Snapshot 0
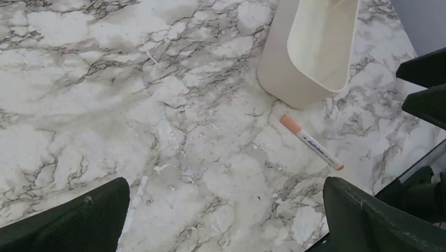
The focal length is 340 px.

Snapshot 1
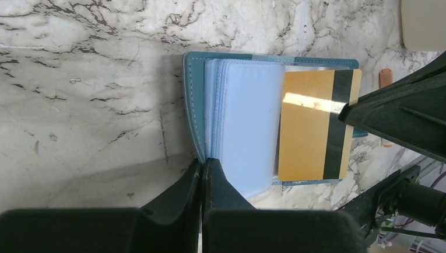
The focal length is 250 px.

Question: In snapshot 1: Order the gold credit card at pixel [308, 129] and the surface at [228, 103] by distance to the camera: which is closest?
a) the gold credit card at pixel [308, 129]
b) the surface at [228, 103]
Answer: b) the surface at [228, 103]

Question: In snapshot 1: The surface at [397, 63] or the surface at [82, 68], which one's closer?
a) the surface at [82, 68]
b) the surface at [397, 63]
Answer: a) the surface at [82, 68]

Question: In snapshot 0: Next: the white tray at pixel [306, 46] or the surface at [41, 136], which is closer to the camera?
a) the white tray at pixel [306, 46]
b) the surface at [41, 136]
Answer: b) the surface at [41, 136]

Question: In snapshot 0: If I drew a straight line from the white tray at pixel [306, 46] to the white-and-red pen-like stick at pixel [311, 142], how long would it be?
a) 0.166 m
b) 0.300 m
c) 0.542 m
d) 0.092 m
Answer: a) 0.166 m

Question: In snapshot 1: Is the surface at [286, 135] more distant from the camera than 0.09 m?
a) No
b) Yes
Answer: b) Yes

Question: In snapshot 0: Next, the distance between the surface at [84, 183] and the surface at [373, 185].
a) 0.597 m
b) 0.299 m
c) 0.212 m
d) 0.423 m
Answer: d) 0.423 m

